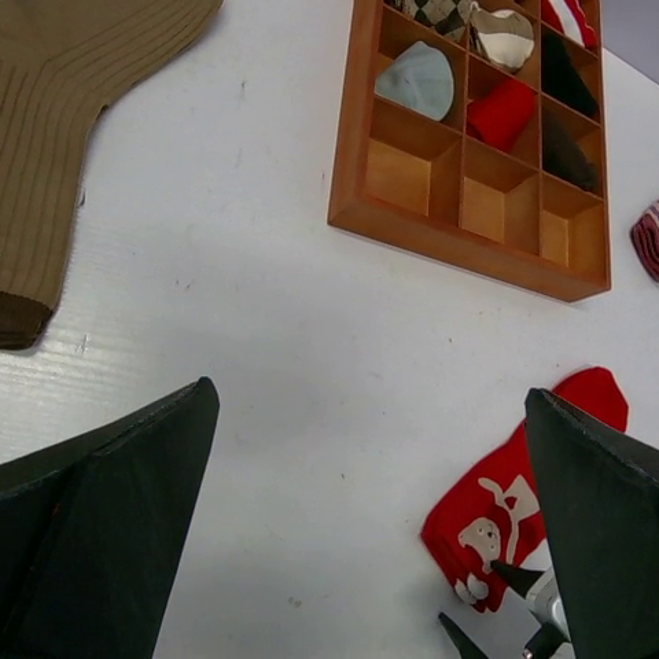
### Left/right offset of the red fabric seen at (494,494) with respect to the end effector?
8.7 centimeters to the right to line up with the red fabric seen at (494,494).

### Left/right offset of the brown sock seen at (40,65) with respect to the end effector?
Should be 20.7 centimeters to the left.

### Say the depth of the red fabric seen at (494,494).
Around 42.1 centimeters.

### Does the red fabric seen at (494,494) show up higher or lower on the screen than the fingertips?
The red fabric seen at (494,494) is lower in the picture.

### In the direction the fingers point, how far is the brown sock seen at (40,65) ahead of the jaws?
Approximately 24.1 centimeters.

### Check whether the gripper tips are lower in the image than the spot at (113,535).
No.

